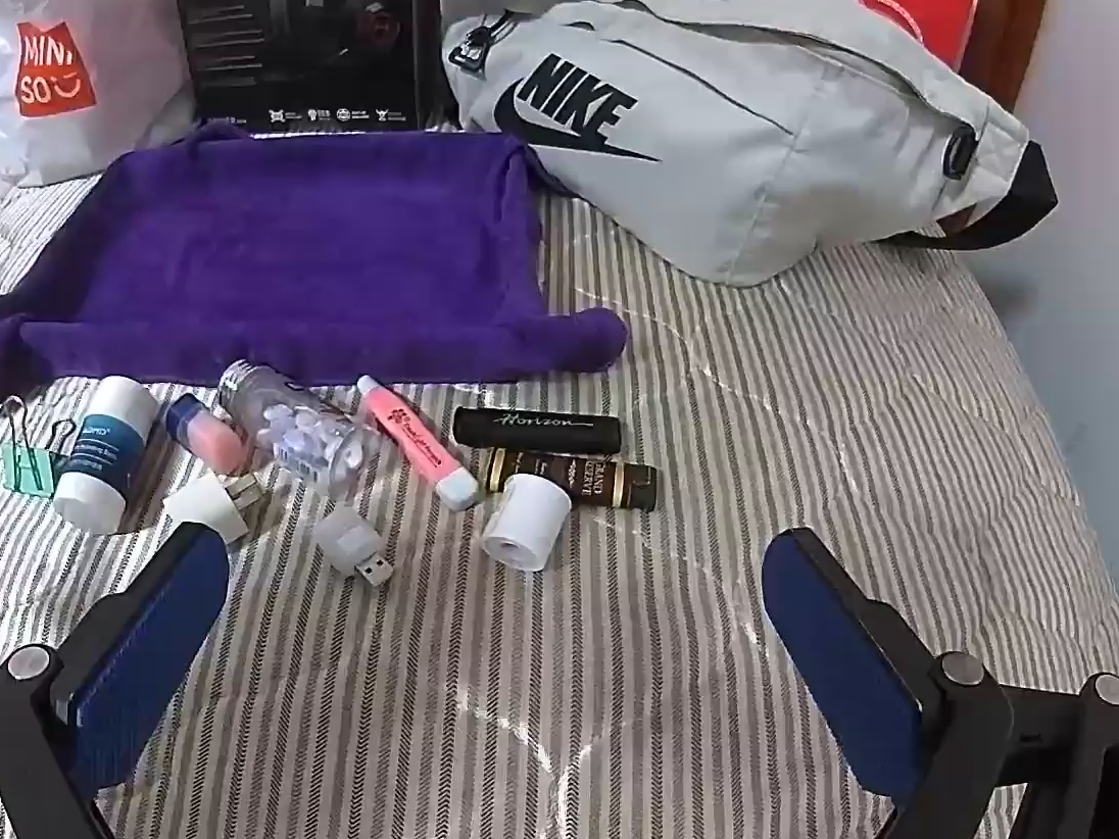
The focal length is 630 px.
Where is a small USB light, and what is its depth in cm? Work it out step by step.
Location: (355, 538)
Opposite edges: (322, 517), (386, 581)
Span in the image = sqrt((386 - 322)^2 + (581 - 517)^2) = 91 px
True span ≈ 3.7 cm
Distance from the camera = focal length * true span / span in the image = 630 * 3.7 / 91 = 25.6 cm
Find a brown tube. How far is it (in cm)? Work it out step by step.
Location: (574, 477)
Opposite edges: (479, 472), (656, 488)
Span in the image = sqrt((656 - 479)^2 + (488 - 472)^2) = 178 px
True span ≈ 8.1 cm
Distance from the camera = focal length * true span / span in the image = 630 * 8.1 / 178 = 28.7 cm
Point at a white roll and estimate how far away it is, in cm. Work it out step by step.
Location: (527, 522)
Opposite edges: (506, 565), (547, 480)
Span in the image = sqrt((547 - 506)^2 + (565 - 480)^2) = 94 px
True span ≈ 4.0 cm
Distance from the camera = focal length * true span / span in the image = 630 * 4.0 / 94 = 26.8 cm
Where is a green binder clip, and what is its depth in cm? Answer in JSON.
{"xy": [23, 460], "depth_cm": 26.6}
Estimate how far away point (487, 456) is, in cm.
29.8
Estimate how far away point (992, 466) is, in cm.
28.8
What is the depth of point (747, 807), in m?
0.180
